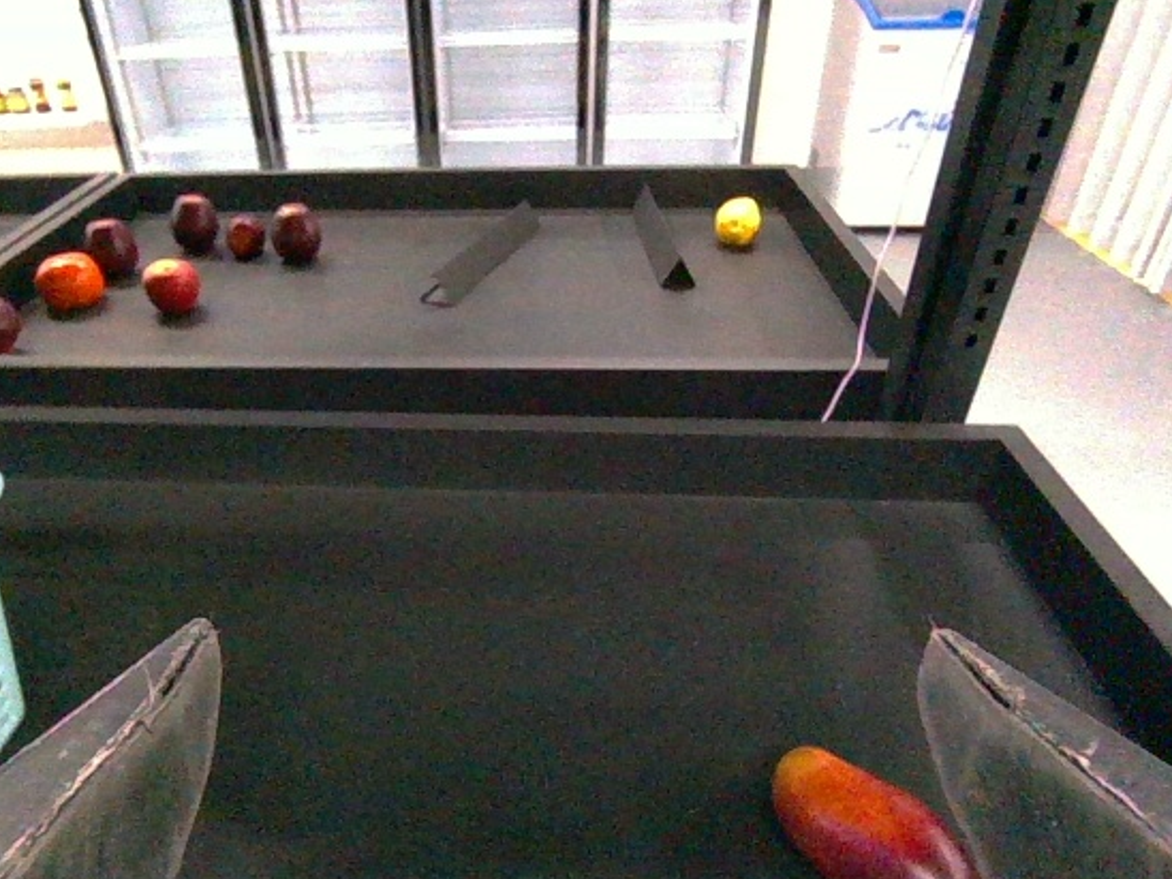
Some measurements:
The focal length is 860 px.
farther target (the oblong red-orange fruit near (871, 839), the orange fruit near (67, 279)) = The orange fruit.
the apple near (172, 283) aperture needed = 7.3 centimetres.
distance the oblong red-orange fruit near (871, 839) to the orange fruit near (67, 279) = 118.2 centimetres.
